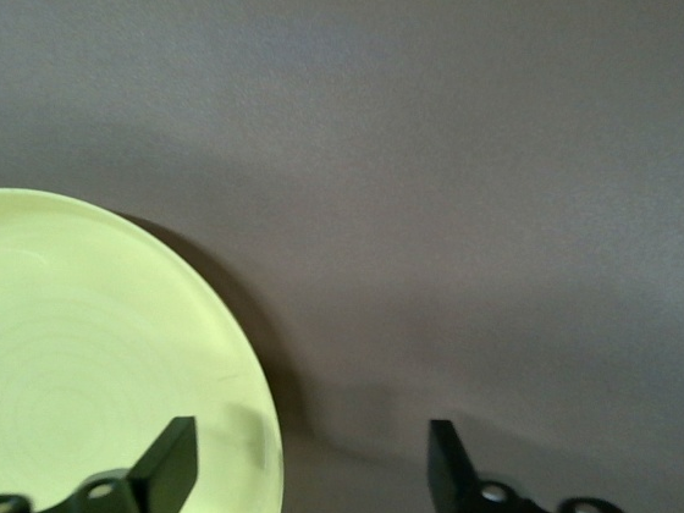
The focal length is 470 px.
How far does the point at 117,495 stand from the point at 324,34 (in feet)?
0.489

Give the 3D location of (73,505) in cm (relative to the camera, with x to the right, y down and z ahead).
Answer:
(-6.0, 5.6, 10.5)

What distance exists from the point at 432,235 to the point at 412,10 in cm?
7.6

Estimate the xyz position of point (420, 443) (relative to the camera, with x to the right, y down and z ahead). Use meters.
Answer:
(0.029, 0.068, 0.170)

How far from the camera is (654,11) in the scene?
0.150 m

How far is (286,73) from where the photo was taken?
0.541 feet

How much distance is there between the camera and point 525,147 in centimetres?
15.8

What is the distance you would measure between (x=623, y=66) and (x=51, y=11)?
19.9 cm

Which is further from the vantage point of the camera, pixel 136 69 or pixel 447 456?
pixel 136 69

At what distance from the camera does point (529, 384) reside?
164mm

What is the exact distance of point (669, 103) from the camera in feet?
0.497

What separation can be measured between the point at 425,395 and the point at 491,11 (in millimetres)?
133

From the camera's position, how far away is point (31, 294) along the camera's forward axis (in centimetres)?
17.8

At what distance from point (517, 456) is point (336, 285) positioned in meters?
0.089

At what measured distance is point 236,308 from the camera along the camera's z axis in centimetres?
17.4

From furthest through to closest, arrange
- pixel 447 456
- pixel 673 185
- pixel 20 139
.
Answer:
pixel 20 139
pixel 673 185
pixel 447 456

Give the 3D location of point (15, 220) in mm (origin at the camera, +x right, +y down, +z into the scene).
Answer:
(-119, -13, 173)

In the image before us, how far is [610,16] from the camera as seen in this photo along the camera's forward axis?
15.1 centimetres

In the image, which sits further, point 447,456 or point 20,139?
point 20,139

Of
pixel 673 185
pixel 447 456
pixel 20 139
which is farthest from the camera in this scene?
pixel 20 139

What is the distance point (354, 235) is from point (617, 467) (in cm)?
12.4

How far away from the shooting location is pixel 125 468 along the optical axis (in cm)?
17.8

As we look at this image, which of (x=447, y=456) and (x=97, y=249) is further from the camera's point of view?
(x=97, y=249)
